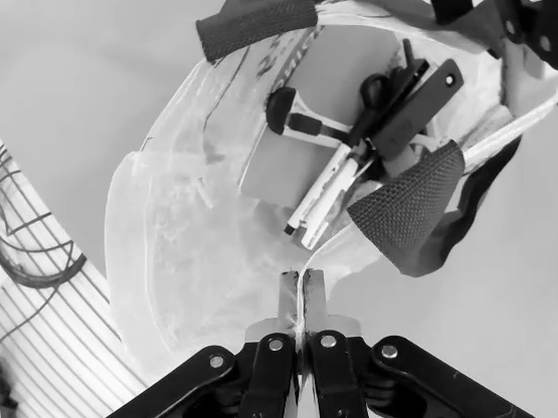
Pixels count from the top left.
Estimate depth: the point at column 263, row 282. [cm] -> 37.7 centimeters
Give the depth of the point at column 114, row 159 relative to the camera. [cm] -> 37.0 centimeters
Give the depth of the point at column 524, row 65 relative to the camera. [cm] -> 9.4 centimeters
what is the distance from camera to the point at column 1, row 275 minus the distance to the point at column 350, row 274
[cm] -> 10.6 centimeters
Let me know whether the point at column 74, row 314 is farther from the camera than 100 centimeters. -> no
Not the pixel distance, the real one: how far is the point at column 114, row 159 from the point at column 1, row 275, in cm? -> 36.1 centimeters
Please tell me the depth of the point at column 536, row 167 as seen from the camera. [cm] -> 40.3 centimeters
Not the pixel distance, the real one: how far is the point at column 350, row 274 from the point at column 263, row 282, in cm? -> 9.3 centimeters
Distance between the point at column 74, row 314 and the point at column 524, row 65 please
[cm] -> 62.6 centimeters
